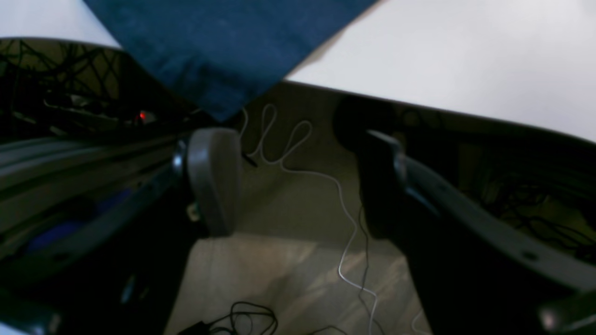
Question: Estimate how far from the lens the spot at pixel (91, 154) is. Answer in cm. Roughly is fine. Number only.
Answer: 23

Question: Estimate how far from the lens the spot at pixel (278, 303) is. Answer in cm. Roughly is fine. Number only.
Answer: 101

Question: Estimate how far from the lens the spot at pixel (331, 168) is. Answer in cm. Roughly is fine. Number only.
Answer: 90

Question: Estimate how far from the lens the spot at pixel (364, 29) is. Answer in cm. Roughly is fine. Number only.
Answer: 15

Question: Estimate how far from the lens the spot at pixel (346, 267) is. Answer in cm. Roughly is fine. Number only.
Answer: 100

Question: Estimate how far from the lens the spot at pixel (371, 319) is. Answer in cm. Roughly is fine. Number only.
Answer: 107

